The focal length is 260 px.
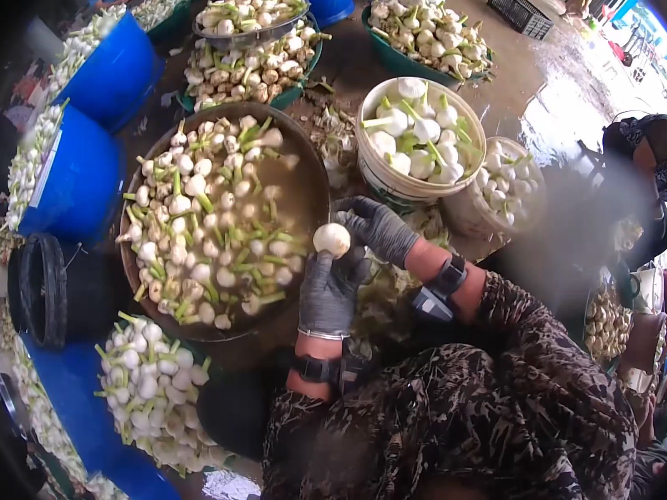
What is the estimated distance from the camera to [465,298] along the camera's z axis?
307mm

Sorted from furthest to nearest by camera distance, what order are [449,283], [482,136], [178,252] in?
[178,252], [482,136], [449,283]

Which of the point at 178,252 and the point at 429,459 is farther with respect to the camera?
the point at 178,252

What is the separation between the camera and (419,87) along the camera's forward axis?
0.447m

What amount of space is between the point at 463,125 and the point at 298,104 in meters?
0.581

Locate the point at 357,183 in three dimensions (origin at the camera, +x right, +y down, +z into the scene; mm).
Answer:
(69, -195, 728)

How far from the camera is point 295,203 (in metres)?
0.620

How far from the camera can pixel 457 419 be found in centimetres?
17.6

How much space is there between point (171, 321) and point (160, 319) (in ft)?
0.113

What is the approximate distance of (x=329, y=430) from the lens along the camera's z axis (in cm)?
24.7

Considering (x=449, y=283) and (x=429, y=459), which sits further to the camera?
(x=449, y=283)

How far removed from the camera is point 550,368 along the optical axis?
0.524 ft

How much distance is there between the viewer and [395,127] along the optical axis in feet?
1.483

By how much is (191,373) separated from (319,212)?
52.5 cm

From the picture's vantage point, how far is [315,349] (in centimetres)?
33.3

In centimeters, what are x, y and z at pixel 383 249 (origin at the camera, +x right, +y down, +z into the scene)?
(6.7, -0.1, 34.4)

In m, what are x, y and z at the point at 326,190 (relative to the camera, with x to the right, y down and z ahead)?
(-0.016, -0.133, 0.561)

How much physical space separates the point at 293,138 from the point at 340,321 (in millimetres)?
464

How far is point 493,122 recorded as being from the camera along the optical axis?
30.57 inches

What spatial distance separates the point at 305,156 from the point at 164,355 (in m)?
0.605

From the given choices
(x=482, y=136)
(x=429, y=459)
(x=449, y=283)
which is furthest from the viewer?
(x=482, y=136)

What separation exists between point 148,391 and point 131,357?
108 millimetres
